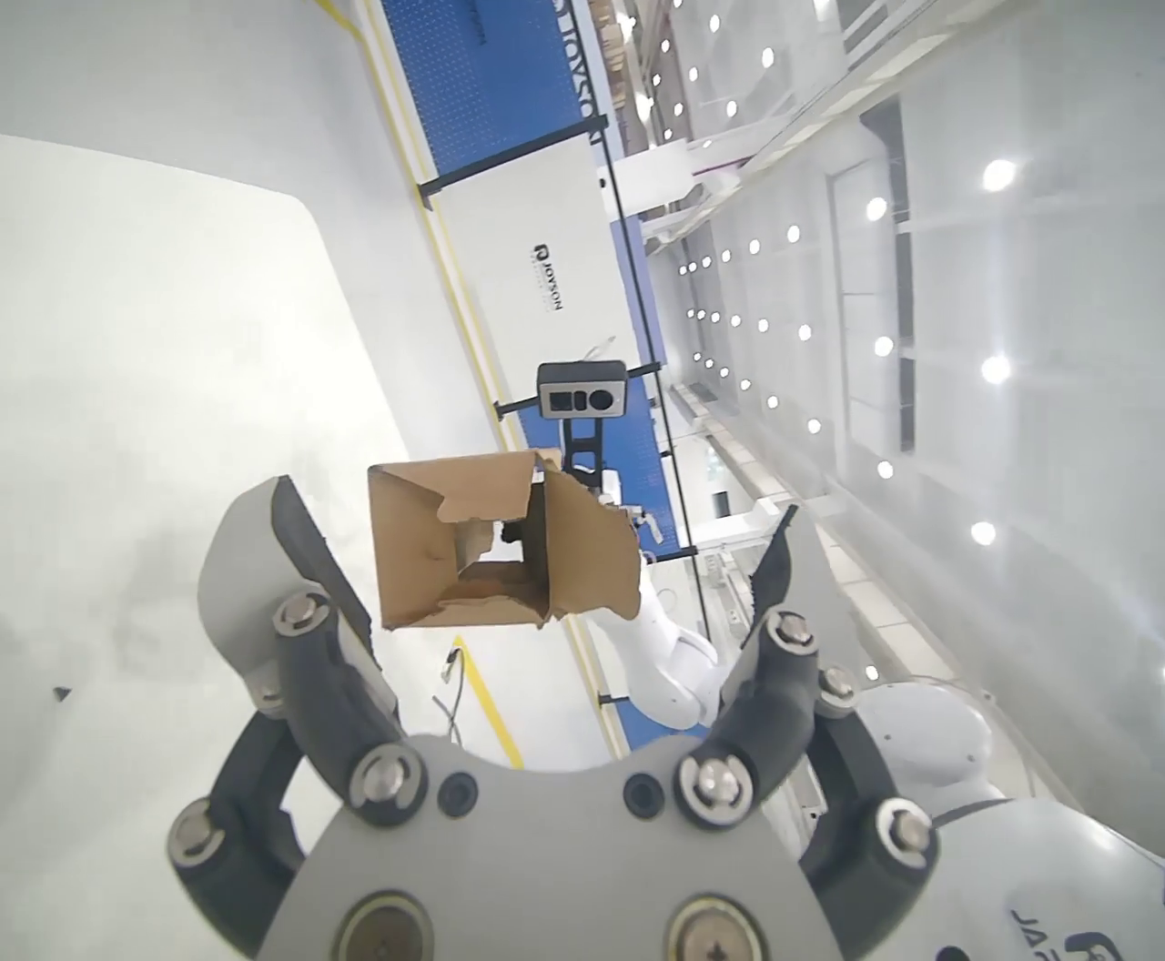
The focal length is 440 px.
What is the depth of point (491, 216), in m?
2.714
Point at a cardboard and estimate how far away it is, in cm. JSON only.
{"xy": [447, 571], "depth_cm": 22.2}
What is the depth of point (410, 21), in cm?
232.3
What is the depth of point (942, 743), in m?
0.396
